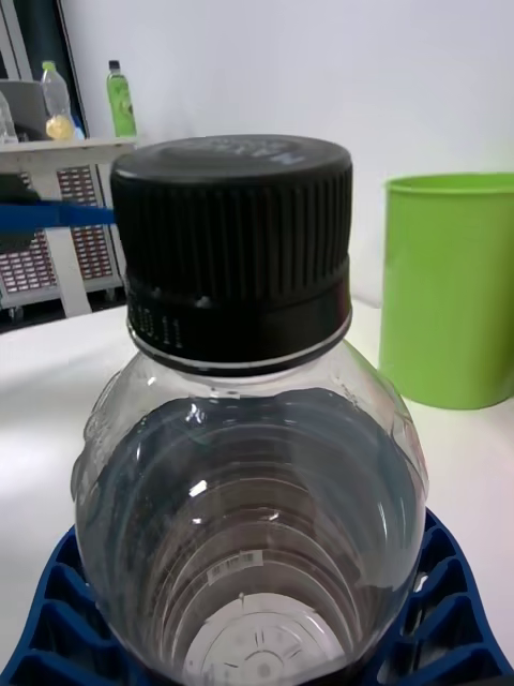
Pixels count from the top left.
[request] Give me the range from the camera to the surface at (441, 36). Measure in mm. Format: JSON
[reply] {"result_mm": 502}
[request] Which has the lower depth value, the surface at (93, 160) or the surface at (80, 124)? Format: JSON
[reply] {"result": "surface at (93, 160)"}
[request] Report the point-to-point distance between the surface at (80, 124) and the surface at (16, 154). Measure in mm. Format: JSON
[reply] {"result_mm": 2147}
[request] how far away is the surface at (418, 155) from the surface at (93, 160)
Measure in mm. Format: JSON
[reply] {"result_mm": 981}
